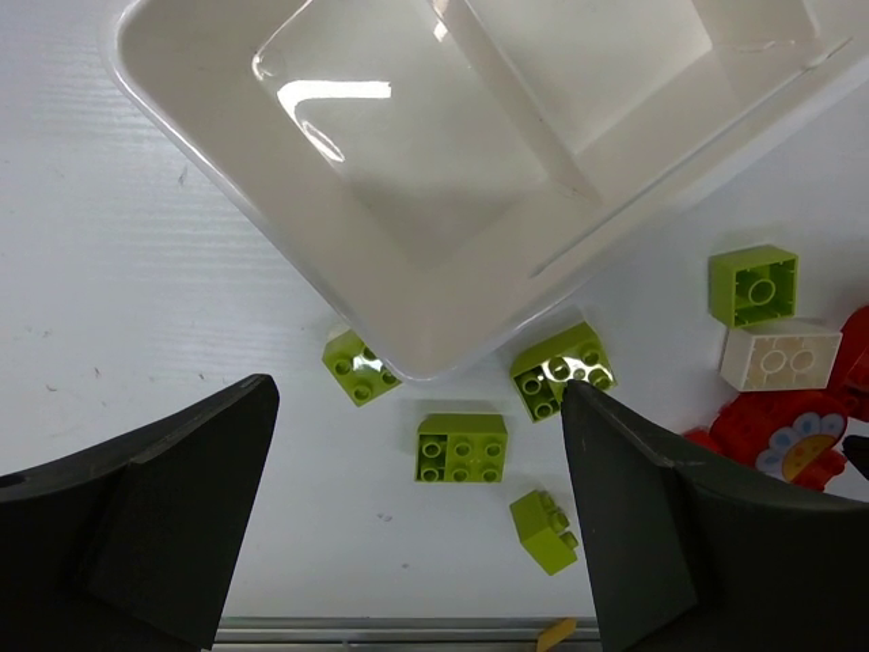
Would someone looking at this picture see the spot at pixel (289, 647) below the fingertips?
Yep.
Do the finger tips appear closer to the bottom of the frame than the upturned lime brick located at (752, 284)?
Yep.
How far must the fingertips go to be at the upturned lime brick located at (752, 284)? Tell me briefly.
The upturned lime brick located at (752, 284) is 0.19 m away.
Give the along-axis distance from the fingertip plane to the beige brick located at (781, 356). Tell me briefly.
Approximately 0.08 m.
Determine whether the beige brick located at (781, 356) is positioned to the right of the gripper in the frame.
Yep.
